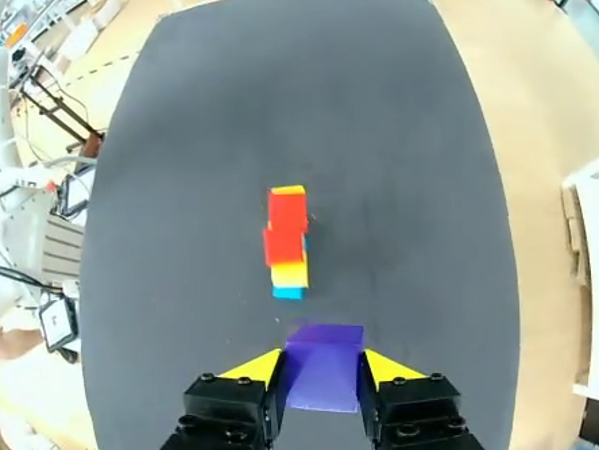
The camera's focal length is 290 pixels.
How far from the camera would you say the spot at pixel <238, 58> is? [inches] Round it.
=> 18in
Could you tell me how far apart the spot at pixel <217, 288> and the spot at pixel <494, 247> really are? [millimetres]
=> 374mm
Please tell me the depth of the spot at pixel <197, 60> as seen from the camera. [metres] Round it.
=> 0.46m
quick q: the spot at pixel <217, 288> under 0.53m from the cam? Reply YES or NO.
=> YES
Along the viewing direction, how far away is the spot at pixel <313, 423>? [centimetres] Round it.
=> 29cm
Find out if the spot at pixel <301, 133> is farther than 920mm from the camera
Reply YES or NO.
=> NO
